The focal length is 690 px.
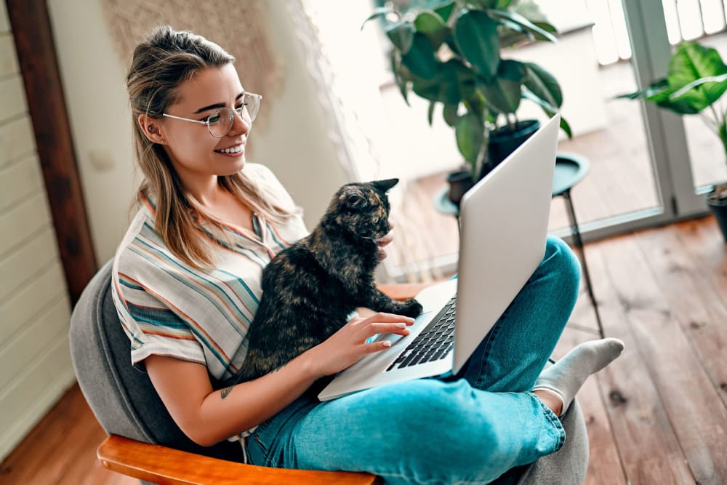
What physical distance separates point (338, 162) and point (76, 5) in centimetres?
119

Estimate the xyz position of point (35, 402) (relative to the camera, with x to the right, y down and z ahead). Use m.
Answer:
(-1.25, 0.61, 2.63)

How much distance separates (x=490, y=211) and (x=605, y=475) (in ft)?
3.10

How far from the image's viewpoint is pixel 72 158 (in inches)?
111

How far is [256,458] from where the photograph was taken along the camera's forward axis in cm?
138

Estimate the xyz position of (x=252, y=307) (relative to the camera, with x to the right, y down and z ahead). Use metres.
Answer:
(-0.23, 0.14, 1.43)

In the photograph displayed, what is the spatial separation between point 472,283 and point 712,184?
7.38ft

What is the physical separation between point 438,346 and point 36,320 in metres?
1.99

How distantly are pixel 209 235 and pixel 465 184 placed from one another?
1.19 meters

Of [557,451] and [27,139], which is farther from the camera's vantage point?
[27,139]

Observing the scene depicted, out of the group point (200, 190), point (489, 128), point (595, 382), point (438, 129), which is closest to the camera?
point (200, 190)

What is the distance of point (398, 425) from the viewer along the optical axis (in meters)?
1.10

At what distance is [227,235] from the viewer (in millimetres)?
1493

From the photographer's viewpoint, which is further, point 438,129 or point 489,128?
point 438,129

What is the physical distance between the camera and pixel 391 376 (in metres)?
1.26

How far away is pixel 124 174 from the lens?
9.31 feet

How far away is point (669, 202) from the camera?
9.56 feet

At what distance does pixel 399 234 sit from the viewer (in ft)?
9.19

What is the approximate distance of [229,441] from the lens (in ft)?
4.83

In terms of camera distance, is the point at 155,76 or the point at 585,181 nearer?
the point at 155,76

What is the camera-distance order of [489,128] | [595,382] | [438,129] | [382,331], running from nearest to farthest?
[382,331] → [595,382] → [489,128] → [438,129]

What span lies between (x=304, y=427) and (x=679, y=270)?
182 cm

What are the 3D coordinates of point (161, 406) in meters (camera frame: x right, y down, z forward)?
(-0.41, 0.33, 1.39)
